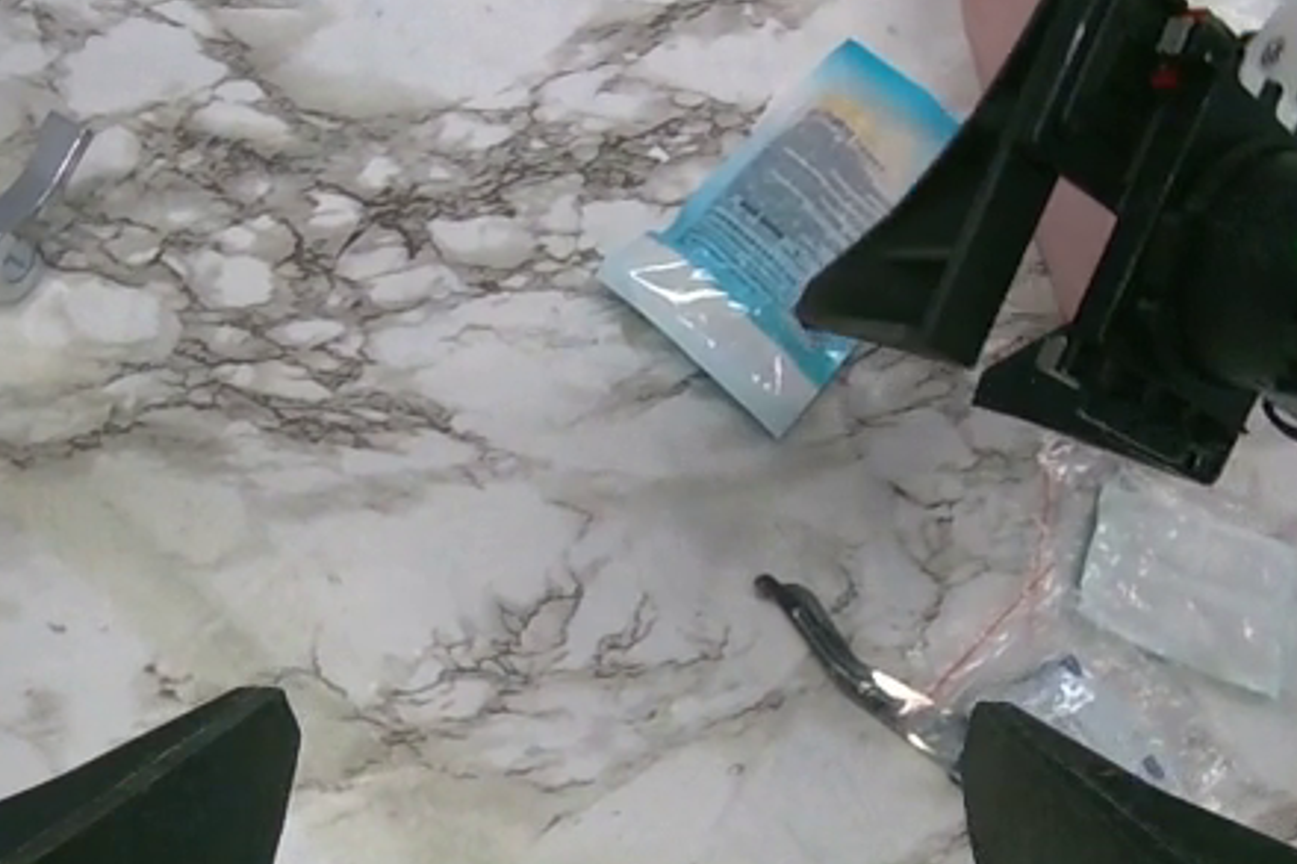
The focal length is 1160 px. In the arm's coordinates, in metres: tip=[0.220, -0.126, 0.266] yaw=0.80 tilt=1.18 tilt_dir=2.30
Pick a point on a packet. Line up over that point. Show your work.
Packet: pixel (782, 234)
Going straight down, the gripper lands at: (506, 861)
Offset right in the image ≈ 0.095 m
Offset up in the image ≈ 0.239 m
Image right, in the arm's axes = (cos(yaw), sin(yaw)) = (cos(0.80), sin(0.80)) = (0.697, 0.717)
Image up, in the arm's axes = (-sin(yaw), cos(yaw)) = (-0.717, 0.697)
Move = offset right * image right + offset up * image up = 0.095 * (0.697, 0.717) + 0.239 * (-0.717, 0.697) = (-0.105, 0.235) m
New position = tip + move = (0.220, -0.126) + (-0.105, 0.235) = (0.115, 0.109) m
Length of the move = sqrt((-0.105)^2 + 0.235^2) = 0.257 m
Lined up to begin with (within 0.02 m)? 0.257 >= 0.02, so no
